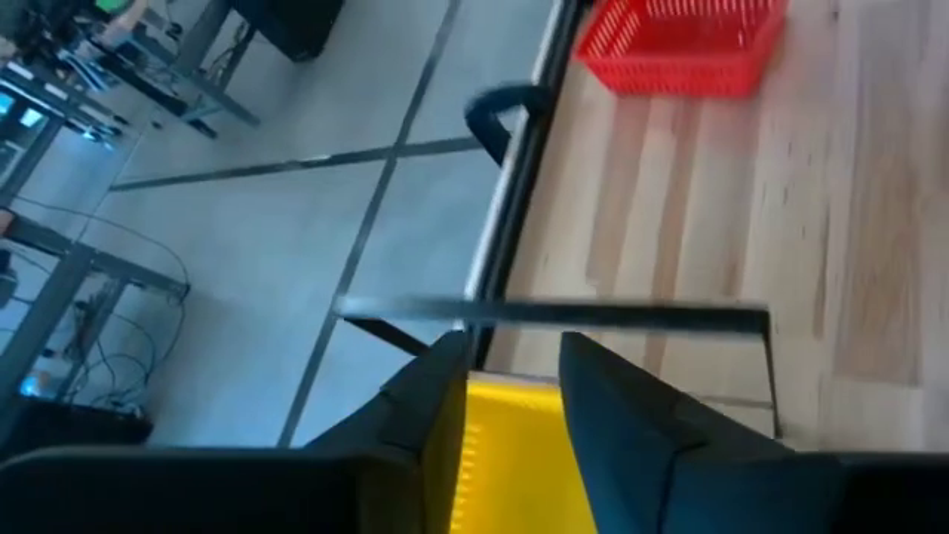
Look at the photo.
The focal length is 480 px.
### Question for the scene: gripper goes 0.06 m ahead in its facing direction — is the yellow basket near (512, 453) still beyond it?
Yep.

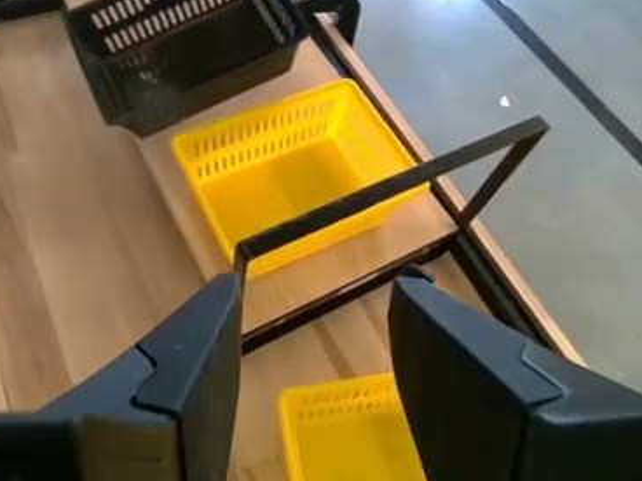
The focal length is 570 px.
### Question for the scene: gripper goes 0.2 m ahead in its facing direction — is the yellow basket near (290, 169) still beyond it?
Yep.

